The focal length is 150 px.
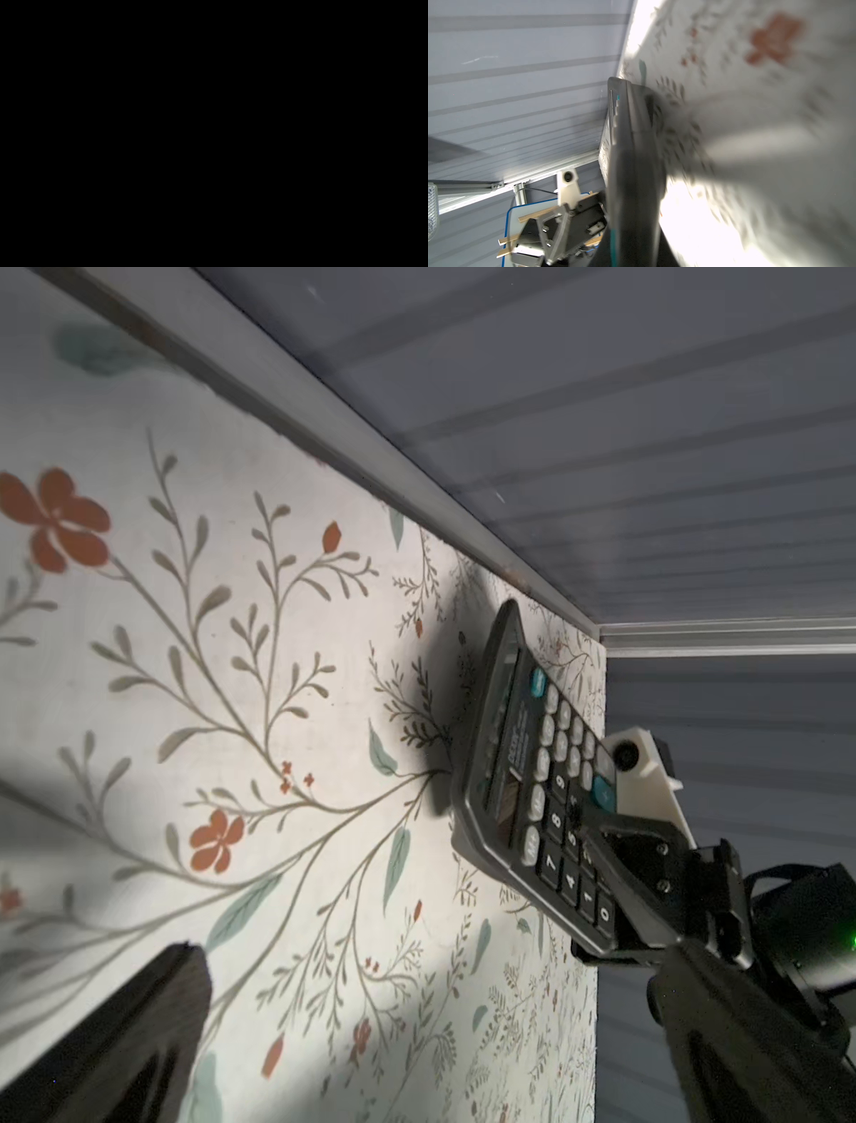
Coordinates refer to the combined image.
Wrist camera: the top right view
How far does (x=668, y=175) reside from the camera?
0.435 ft

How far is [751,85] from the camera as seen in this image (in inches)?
2.16

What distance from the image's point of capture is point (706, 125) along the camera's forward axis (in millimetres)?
78

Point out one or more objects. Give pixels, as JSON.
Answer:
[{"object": "calculator", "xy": [632, 161]}]

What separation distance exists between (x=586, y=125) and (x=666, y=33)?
14.66 inches

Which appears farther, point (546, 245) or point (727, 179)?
point (546, 245)

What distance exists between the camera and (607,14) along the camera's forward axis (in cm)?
13.8

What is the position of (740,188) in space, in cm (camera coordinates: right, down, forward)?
(4.9, 2.5, 7.0)

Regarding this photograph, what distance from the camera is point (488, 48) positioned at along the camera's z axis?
0.418ft

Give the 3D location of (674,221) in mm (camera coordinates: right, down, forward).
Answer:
(37, 81, 144)

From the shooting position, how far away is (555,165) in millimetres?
727

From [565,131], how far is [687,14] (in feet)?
1.30

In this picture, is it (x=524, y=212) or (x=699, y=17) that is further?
(x=524, y=212)

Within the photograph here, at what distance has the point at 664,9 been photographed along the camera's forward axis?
0.277ft

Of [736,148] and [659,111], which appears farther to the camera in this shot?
[659,111]

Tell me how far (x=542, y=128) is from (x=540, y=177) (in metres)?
0.50

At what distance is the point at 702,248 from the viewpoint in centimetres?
11.1

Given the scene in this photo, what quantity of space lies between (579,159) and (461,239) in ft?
1.68
